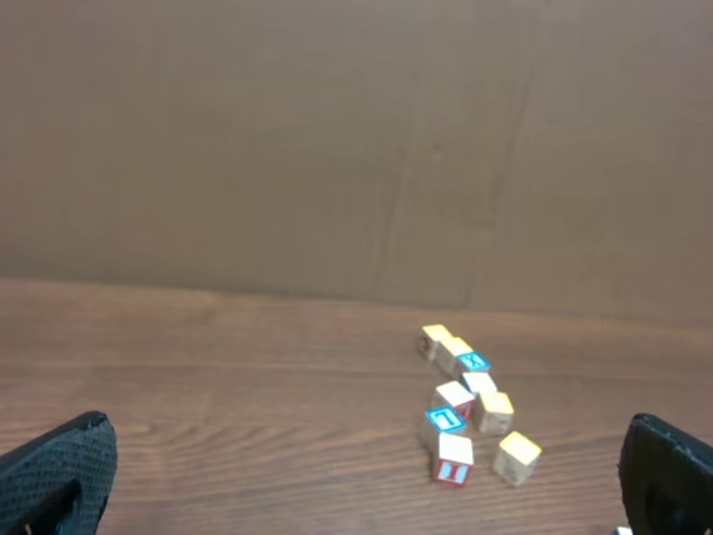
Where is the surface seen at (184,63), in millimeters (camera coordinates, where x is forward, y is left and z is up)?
(545, 194, 231)

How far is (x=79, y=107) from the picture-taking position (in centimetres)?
55.2

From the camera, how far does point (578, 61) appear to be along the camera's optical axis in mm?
596

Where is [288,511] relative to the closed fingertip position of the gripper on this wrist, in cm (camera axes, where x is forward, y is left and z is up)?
(29.2, 5.4, -16.3)

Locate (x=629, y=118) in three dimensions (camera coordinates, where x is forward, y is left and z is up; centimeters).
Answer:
(63.8, -36.5, 20.0)

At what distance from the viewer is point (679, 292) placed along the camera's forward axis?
78.5cm

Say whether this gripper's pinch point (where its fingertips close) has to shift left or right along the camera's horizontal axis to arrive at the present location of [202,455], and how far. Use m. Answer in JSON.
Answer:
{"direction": "left", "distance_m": 0.135}

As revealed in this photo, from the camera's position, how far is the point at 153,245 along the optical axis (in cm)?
63.9

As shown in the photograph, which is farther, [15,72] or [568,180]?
[568,180]

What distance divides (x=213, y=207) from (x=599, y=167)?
0.53 m

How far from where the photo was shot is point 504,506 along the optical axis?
422 mm

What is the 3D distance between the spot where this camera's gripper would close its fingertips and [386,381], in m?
0.47

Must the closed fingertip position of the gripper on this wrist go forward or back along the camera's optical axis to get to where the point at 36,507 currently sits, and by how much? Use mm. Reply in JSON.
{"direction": "back", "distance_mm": 28}

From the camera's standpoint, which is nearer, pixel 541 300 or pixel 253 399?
pixel 253 399

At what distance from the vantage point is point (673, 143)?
2.173 ft

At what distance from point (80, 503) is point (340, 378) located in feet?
1.56

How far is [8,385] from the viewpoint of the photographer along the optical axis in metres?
0.46

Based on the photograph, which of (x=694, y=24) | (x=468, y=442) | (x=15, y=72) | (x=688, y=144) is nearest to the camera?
(x=468, y=442)

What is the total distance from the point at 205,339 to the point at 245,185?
7.83 inches

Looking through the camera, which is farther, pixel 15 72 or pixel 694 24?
pixel 694 24

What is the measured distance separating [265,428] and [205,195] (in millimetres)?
309

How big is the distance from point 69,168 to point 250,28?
10.85 inches

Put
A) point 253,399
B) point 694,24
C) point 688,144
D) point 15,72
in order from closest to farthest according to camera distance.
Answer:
point 253,399 < point 15,72 < point 694,24 < point 688,144

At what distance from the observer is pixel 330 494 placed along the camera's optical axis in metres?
0.41

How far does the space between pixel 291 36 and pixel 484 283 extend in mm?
431

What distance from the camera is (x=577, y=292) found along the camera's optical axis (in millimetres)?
756

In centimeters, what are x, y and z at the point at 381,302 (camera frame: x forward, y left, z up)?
(71.3, -3.6, -5.2)
